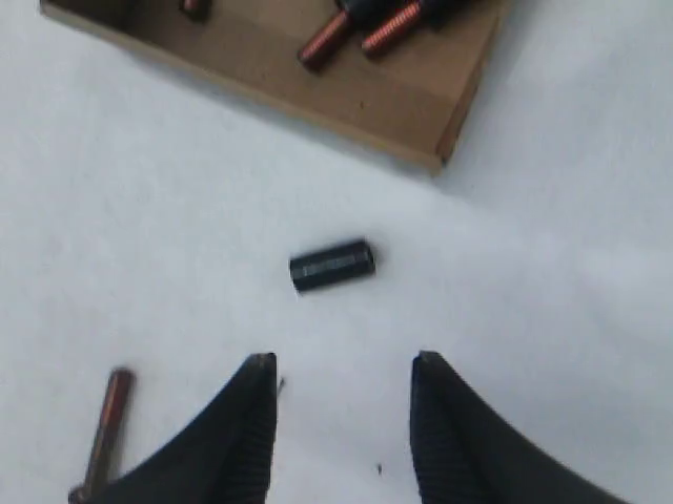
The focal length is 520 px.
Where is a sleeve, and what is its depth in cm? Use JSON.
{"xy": [333, 265], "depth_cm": 22.4}
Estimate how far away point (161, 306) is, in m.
0.241
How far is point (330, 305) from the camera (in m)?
0.232
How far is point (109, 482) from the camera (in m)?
0.252
